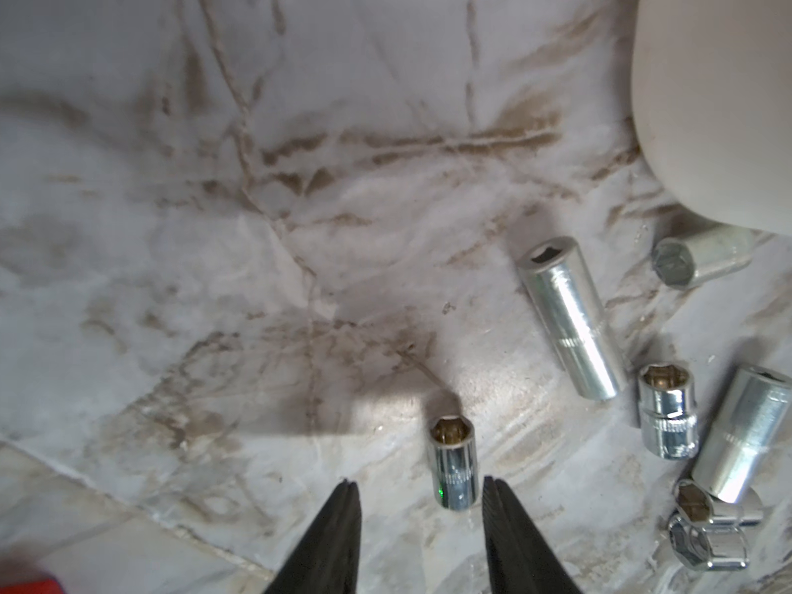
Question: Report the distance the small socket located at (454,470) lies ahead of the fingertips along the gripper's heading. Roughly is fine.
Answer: 1 cm.

